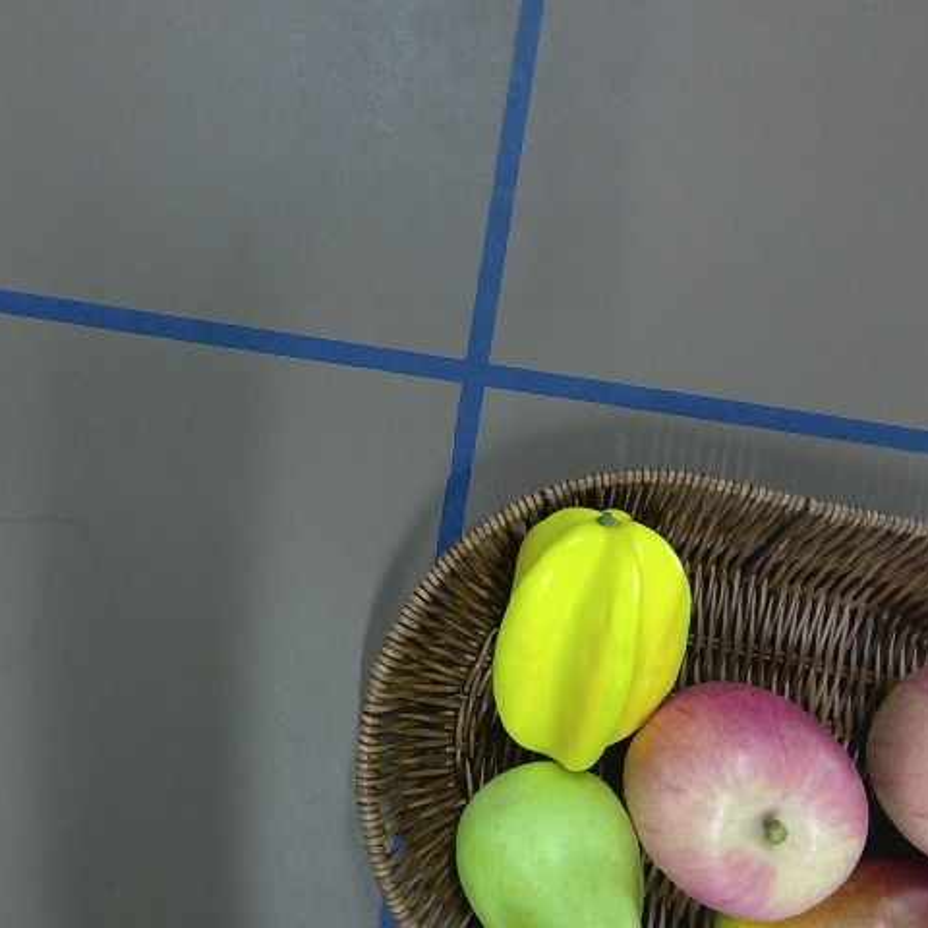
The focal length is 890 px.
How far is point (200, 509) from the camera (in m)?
0.388
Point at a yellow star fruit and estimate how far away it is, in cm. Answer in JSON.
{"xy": [592, 627], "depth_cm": 31.6}
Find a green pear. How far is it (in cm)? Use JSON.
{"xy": [546, 859], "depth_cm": 32.8}
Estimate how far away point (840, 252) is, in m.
0.391
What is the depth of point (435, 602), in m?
0.355
